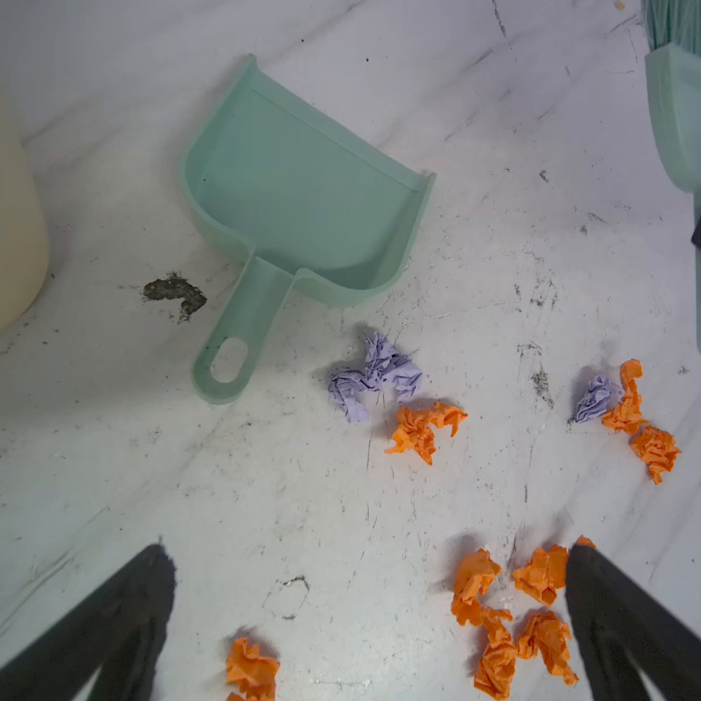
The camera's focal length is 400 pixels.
Operator: If someone named the wrong side of the dark blotch for the lilac wad from the camera's view, which side would the error say: left or right?
Robot: left
Operator: If the dark blotch were pushed directly away from the centre of the photo, which way would it move in the image, left or right?
Robot: left
Operator: A graduated filter darkens the photo progressively toward its bottom edge. Which of the dustpan or the lilac wad gets darkened more?
Robot: the lilac wad
Operator: If you had to nudge the dustpan out of the gripper's reach, which direction, left or right, in the camera frame would you nudge it?
Robot: left
